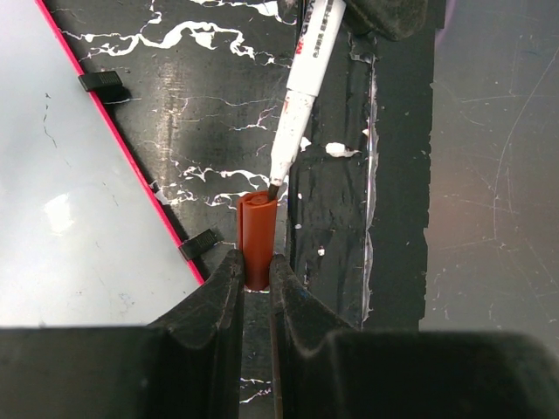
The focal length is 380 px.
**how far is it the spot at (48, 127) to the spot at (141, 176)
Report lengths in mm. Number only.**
71

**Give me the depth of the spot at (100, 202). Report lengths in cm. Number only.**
25.4

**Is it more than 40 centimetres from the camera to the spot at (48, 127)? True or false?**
false

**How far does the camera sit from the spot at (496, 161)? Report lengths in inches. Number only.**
13.7

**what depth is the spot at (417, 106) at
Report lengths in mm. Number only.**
340

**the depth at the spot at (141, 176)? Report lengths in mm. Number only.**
290

